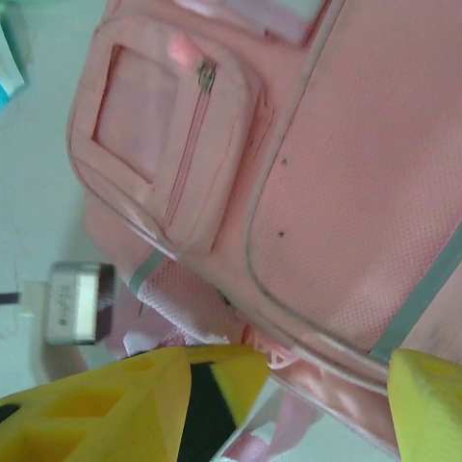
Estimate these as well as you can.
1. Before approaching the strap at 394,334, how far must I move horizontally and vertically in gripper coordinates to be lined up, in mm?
right 52 mm, down 58 mm
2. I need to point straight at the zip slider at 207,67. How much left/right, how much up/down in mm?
left 49 mm, up 58 mm
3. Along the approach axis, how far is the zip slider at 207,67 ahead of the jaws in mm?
~178 mm
